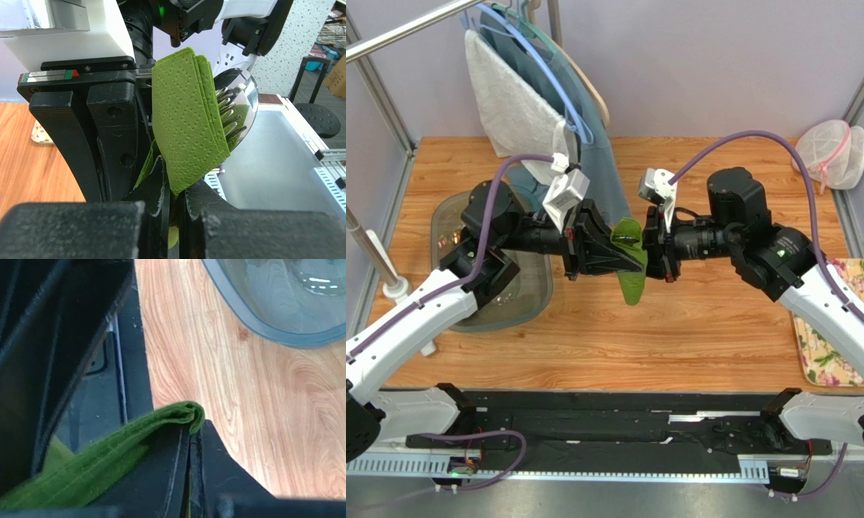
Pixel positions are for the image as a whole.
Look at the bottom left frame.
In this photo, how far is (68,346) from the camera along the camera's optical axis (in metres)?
0.109

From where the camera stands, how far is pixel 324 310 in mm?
488

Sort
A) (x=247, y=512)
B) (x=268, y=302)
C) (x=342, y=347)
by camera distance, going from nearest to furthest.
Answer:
(x=247, y=512)
(x=342, y=347)
(x=268, y=302)

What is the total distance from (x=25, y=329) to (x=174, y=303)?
473 mm

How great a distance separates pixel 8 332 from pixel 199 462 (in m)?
0.050

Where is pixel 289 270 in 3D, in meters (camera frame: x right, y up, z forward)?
(0.135, 0.136, 0.517)

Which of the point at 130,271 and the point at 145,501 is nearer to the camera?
the point at 145,501

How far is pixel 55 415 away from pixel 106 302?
0.033 meters

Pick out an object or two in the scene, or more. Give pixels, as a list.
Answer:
- napkin [114,456]

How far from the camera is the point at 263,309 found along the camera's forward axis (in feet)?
1.673

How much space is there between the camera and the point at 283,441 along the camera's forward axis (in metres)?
0.453

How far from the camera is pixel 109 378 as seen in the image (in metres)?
0.540

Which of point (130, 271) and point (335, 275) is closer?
point (130, 271)

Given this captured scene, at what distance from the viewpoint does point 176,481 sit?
9.4 cm

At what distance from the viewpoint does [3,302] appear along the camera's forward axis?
85mm

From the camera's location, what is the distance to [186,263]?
568 mm

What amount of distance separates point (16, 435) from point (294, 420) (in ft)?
1.307

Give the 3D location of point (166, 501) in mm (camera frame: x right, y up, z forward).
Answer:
(-1, -21, 83)
